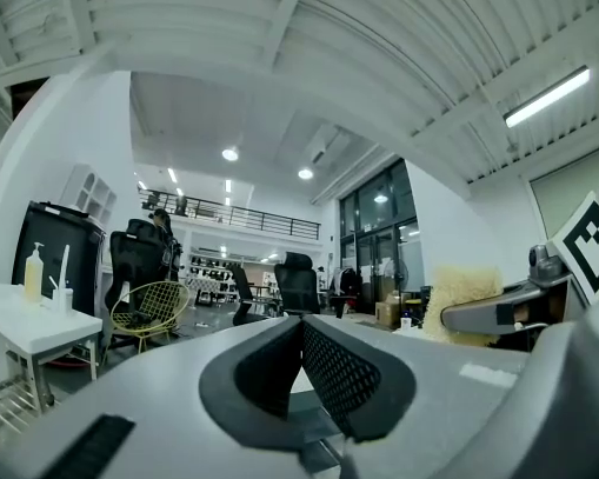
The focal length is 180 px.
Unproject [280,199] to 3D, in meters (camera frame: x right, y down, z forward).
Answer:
(-0.763, -1.609, 7.020)

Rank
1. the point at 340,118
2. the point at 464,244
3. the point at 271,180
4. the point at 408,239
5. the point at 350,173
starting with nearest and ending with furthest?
the point at 340,118 → the point at 464,244 → the point at 408,239 → the point at 350,173 → the point at 271,180

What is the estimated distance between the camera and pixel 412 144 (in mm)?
1734

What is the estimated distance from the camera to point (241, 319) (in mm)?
1594

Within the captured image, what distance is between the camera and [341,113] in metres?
1.40

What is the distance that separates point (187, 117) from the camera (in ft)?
14.48

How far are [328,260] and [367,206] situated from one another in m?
2.35

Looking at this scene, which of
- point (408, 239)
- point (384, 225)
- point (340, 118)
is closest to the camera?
point (340, 118)

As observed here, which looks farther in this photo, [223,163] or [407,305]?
[223,163]

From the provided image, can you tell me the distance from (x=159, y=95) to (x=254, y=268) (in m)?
6.46

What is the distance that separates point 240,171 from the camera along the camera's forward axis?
6.23m

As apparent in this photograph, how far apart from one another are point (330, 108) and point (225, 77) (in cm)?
95.5

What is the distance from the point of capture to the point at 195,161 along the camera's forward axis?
5.61 m

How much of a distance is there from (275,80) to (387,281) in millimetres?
4734

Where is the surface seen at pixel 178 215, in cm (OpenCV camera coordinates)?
(-409.9, -74.8, 532.4)

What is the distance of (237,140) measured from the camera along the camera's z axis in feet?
17.99

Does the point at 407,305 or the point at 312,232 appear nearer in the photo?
the point at 407,305

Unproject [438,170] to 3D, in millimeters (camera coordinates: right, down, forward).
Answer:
(1948, -945, 2007)

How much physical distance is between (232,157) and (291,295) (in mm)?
5367

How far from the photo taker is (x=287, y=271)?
1.65 m

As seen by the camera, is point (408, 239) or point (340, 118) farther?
point (408, 239)

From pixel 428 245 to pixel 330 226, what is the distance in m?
3.82

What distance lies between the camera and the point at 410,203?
4.06m
